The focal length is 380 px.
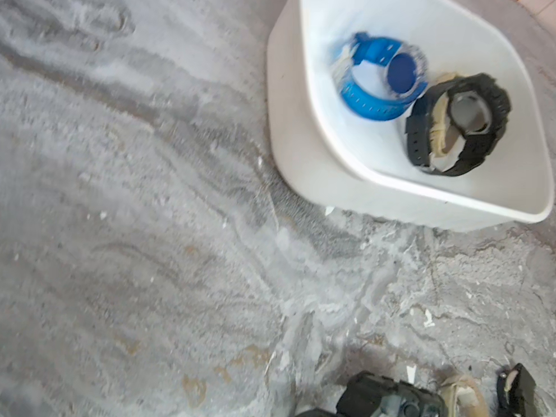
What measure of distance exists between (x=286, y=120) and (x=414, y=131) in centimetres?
13.4

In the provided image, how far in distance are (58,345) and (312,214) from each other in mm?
176

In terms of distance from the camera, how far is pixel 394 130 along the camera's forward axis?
13.46 inches

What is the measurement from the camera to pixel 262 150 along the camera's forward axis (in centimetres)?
26.8

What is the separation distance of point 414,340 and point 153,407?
0.654 feet

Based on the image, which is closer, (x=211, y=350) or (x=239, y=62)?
(x=211, y=350)

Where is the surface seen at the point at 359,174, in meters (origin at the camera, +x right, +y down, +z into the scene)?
(0.044, -0.016, 0.215)

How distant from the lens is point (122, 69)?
23.2cm

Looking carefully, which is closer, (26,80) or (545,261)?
(26,80)

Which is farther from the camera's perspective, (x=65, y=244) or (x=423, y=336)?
(x=423, y=336)

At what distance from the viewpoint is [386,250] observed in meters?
0.301

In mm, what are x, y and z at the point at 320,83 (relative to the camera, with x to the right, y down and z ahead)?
(31, -88, 311)

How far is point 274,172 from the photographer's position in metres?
0.267

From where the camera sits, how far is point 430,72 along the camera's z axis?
36.2 centimetres

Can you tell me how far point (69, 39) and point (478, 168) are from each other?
1.102ft

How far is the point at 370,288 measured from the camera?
279mm

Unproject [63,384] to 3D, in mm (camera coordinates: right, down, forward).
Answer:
(-101, 77, 160)

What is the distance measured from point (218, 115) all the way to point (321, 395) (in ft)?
0.603

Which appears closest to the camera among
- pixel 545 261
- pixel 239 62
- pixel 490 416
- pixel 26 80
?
pixel 26 80

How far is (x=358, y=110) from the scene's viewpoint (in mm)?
313

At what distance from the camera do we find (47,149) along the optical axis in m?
0.193

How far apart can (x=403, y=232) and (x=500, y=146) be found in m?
0.119

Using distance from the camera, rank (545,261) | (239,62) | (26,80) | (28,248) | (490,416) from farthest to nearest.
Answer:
(545,261) → (490,416) → (239,62) → (26,80) → (28,248)
